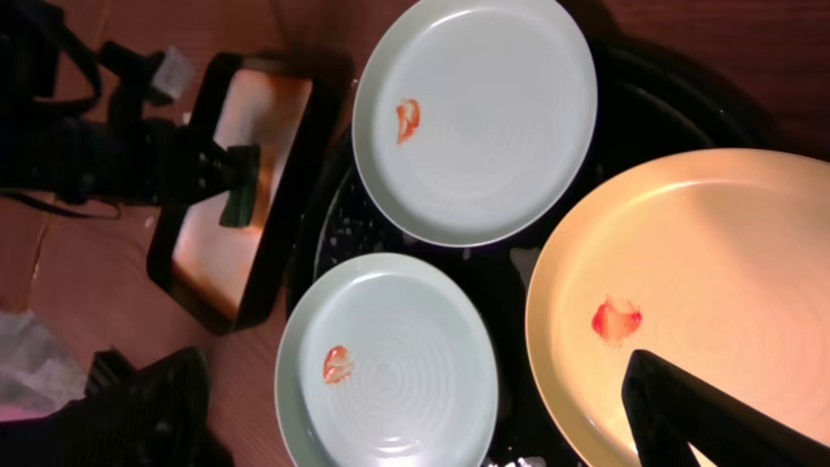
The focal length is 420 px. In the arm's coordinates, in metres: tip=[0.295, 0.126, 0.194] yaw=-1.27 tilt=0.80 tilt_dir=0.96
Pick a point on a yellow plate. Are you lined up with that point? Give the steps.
Yellow plate: pixel (726, 286)
Where the gripper would land if lowered vertically: (582, 335)
Offset right in the image ≈ 0.074 m
Offset up in the image ≈ 0.027 m
Image right, in the arm's axes = (cos(yaw), sin(yaw)) = (cos(-1.27), sin(-1.27)) = (0.296, -0.955)
Image up, in the arm's axes = (-sin(yaw), cos(yaw)) = (0.955, 0.296)
Move = offset right · image right + offset up · image up = 0.074 · (0.296, -0.955) + 0.027 · (0.955, 0.296) = (0.048, -0.063) m
Target = tip + move = (0.295, 0.126) + (0.048, -0.063) = (0.343, 0.063) m
Distance to move = √(0.048² + (-0.063)²) = 0.079 m
Lined up (within 0.02 m)? 0.079 ≥ 0.02, so no
